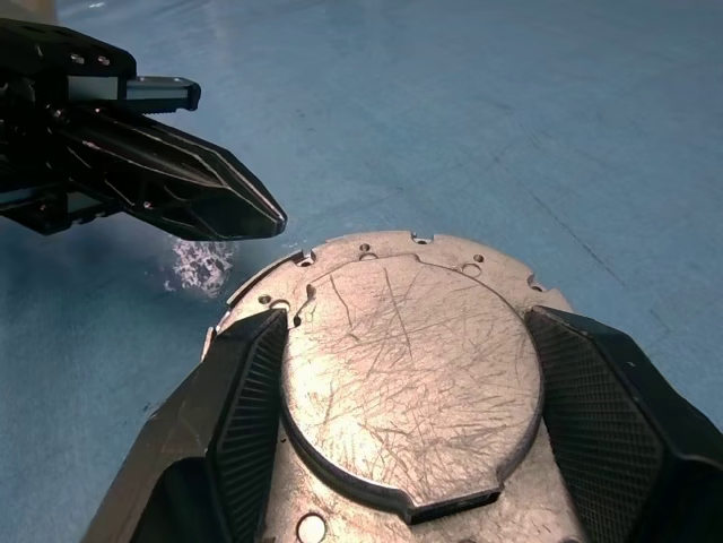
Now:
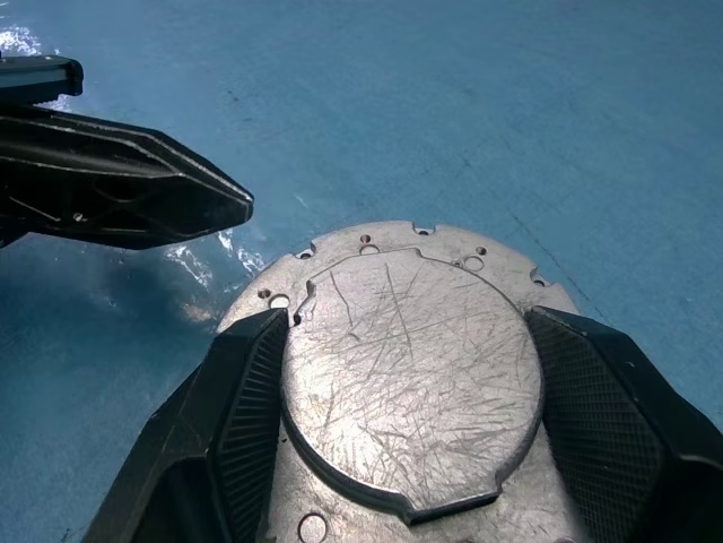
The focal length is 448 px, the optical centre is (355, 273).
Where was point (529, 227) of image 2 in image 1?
[550, 207]
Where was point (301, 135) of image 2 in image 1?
[353, 139]
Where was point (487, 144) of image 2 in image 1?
[516, 145]
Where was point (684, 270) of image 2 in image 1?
[697, 241]
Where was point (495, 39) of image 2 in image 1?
[530, 65]
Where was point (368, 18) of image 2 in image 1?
[417, 54]
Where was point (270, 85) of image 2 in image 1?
[330, 104]
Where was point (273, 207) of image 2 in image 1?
[327, 190]
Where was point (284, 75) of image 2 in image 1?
[342, 96]
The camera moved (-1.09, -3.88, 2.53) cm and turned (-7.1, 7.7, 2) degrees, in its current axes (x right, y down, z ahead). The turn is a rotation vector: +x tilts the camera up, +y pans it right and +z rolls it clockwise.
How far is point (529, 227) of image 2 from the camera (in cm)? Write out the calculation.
Same point in image 1: (550, 207)
Lens distortion: small
With the camera's turn undone = (550, 207) rotated by (7.1, -7.7, -2) degrees = (483, 148)
Shift in y = 148 - 227 = -79 px
Pixels from centre = 148 - 273 = -125 px
Depth = (focal length · move down - pixels from centre · move ahead) / shift = (448 · (-3.88) - (-125) · 2.53) / (-79) = (-1738.24 - (-316.25)) / (-79) = -1421.99 / (-79) = 18.0 cm
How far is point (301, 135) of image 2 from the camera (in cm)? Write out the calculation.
Same point in image 1: (353, 139)
Lens distortion: small
With the camera's turn undone = (353, 139) rotated by (7.1, -7.7, -2) degrees = (285, 75)
Shift in y = 75 - 135 = -60 px
Pixels from centre = 75 - 273 = -198 px
Depth = (focal length · move down - pixels from centre · move ahead) / shift = (448 · (-3.88) - (-198) · 2.53) / (-60) = (-1738.24 - (-500.94)) / (-60) = -1237.3 / (-60) = 20.6 cm
